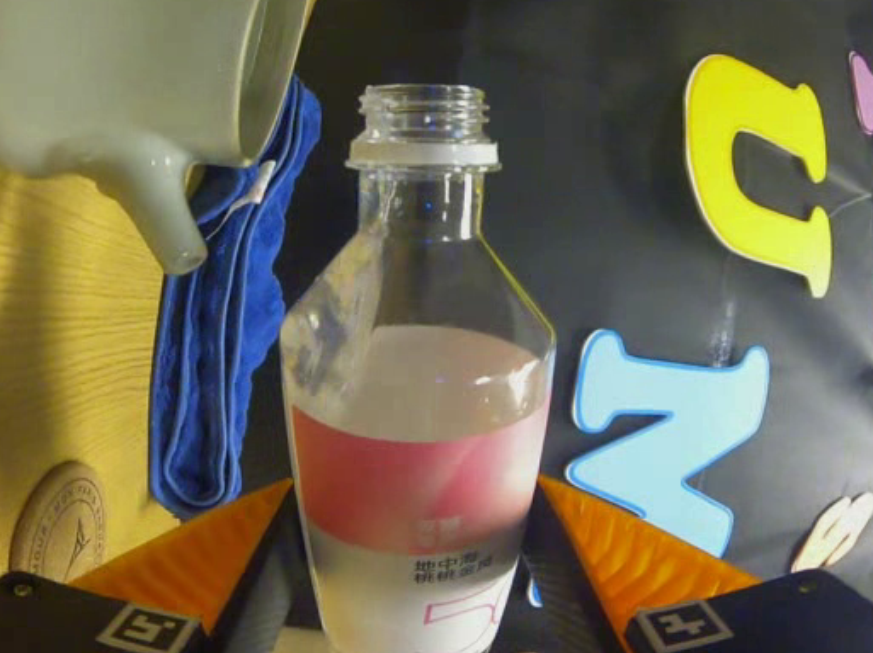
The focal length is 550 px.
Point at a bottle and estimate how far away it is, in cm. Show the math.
Position in the image: (412, 332)
Opposite edges: (286, 395), (552, 369)
Size in pixels = sqrt((552 - 286)^2 + (395 - 369)^2) = 267 px
True size ≈ 5.2 cm
Distance from the camera = focal length * true size / size in pixels = 550 * 5.2 / 267 = 10.7 cm
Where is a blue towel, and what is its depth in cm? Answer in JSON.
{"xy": [223, 306], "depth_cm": 17.3}
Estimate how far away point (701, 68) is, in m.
0.555
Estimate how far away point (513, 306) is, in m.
0.106
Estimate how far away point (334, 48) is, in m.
0.529
